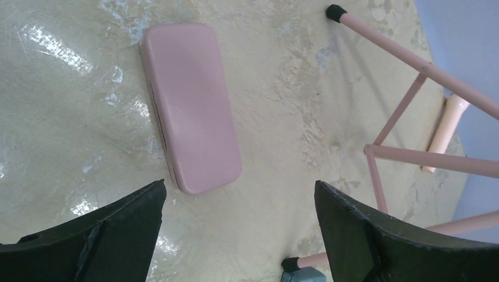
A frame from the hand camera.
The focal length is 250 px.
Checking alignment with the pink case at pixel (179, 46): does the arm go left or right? left
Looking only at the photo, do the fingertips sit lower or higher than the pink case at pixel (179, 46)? lower
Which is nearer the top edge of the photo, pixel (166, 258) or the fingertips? the fingertips
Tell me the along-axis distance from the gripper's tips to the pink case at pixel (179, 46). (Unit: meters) 0.136
